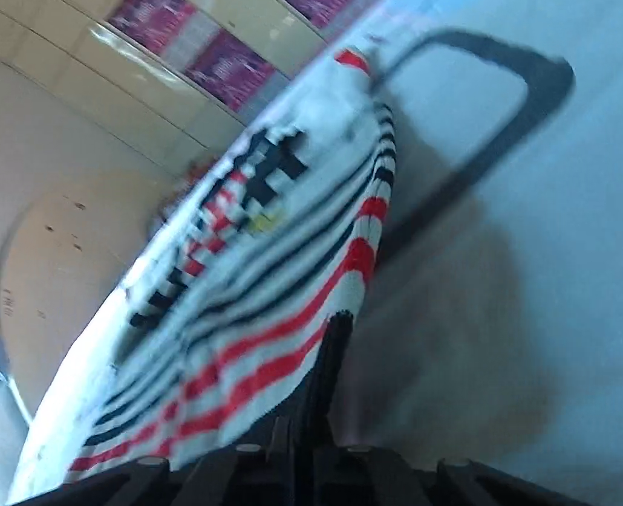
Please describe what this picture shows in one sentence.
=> A tilted close-up shows a white fabric item with red and black stripes and a checked pattern lying on a pale surface, with dark gripper parts at the bottom edge and a tiled wall behind.
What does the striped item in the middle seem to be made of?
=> Knitted fabric
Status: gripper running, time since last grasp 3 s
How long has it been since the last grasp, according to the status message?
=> It has been 3 s since the last grasp.
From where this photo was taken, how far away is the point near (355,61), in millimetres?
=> Approximately 450 millimetres
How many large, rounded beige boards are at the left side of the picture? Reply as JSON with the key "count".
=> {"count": 1}
